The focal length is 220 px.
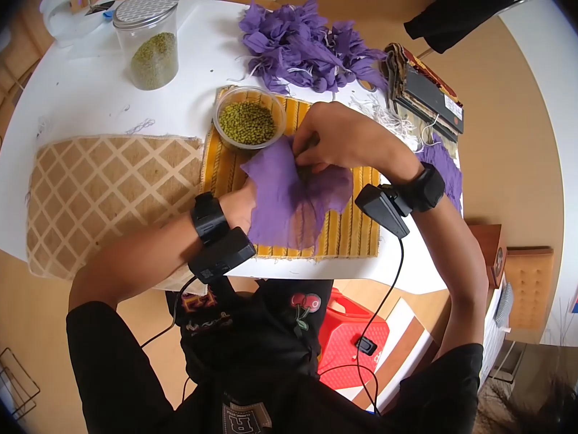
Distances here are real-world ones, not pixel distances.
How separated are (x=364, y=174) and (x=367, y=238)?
131mm

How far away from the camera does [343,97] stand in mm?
373

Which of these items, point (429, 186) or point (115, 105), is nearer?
point (429, 186)

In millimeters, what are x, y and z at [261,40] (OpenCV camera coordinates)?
(-43, -274, 262)

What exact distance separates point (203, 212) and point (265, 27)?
1.052 ft

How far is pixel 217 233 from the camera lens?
22.1cm

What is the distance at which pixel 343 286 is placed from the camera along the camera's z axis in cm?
117.7

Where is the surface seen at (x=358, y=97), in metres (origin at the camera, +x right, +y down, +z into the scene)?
(0.140, -0.239, 0.384)

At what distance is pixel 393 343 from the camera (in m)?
1.288

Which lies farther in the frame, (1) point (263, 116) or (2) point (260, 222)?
(1) point (263, 116)

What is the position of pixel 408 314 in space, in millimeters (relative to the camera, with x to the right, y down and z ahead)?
(860, 703, 1316)

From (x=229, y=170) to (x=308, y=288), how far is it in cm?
38.5

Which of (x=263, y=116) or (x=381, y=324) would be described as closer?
(x=263, y=116)

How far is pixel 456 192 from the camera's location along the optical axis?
46.8 centimetres

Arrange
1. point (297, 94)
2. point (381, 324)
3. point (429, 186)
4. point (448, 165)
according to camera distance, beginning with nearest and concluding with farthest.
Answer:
point (429, 186)
point (297, 94)
point (448, 165)
point (381, 324)

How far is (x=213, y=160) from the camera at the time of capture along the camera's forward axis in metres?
0.281

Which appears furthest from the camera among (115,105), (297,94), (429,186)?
(297,94)

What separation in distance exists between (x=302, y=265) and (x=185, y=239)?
171mm

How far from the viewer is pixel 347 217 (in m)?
0.350

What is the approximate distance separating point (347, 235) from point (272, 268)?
133 millimetres

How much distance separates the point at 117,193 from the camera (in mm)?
231

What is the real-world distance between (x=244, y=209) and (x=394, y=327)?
4.942 feet

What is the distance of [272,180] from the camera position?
0.248 m
